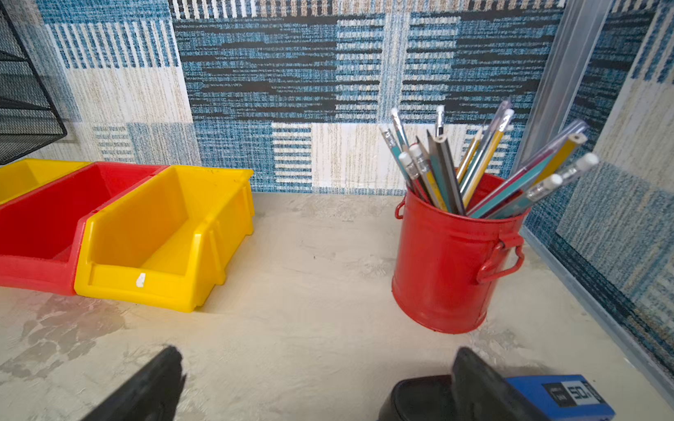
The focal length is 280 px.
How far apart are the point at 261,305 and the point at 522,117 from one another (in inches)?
18.28

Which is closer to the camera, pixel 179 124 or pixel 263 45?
pixel 263 45

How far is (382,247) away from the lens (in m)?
0.362

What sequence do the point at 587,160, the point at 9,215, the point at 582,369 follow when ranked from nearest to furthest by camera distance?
1. the point at 587,160
2. the point at 582,369
3. the point at 9,215

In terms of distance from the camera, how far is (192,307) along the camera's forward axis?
0.236m

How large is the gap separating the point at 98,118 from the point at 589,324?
2.439ft

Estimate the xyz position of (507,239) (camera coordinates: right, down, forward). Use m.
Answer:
(0.122, 0.019, 0.209)

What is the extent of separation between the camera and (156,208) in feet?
1.076

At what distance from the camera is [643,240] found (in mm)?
312

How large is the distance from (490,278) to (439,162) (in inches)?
4.07

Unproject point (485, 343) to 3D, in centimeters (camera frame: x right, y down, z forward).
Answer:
(13.0, 11.0, 25.3)

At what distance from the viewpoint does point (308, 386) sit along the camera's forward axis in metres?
0.215

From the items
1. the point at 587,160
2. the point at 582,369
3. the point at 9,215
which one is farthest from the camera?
the point at 9,215

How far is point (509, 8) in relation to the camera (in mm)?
392

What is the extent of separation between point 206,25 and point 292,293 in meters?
0.394

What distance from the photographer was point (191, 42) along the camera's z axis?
41.8 cm

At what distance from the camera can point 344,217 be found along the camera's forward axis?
1.375 ft

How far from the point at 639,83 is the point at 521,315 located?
0.266 m

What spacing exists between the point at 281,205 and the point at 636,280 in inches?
17.07

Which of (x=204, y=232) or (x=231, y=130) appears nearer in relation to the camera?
(x=204, y=232)

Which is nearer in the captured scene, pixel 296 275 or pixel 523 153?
pixel 296 275

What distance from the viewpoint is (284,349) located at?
0.239m

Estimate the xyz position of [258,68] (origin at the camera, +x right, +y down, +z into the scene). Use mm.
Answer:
(-126, -211, 433)
